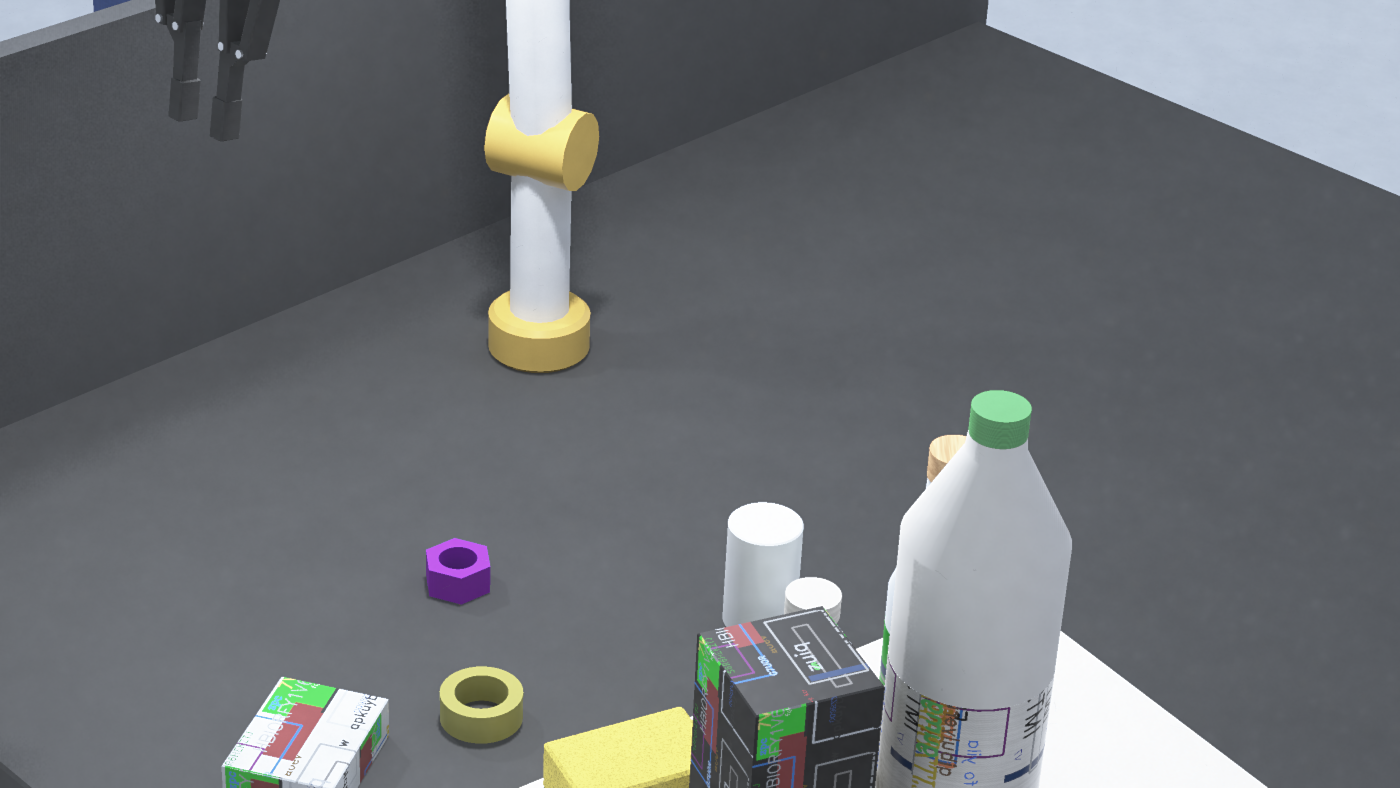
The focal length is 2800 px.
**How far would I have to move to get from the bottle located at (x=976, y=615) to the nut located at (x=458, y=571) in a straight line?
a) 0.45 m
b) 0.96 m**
a) 0.45 m

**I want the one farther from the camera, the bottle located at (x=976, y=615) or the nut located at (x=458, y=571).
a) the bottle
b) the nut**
b) the nut

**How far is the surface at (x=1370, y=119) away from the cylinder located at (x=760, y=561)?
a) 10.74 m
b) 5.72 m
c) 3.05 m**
c) 3.05 m

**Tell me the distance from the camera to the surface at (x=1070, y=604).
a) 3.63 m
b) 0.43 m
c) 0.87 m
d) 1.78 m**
d) 1.78 m

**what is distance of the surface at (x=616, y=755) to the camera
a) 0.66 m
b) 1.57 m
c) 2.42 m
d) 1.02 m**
b) 1.57 m

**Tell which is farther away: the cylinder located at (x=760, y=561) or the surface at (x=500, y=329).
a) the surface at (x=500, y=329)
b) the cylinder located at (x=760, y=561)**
a) the surface at (x=500, y=329)

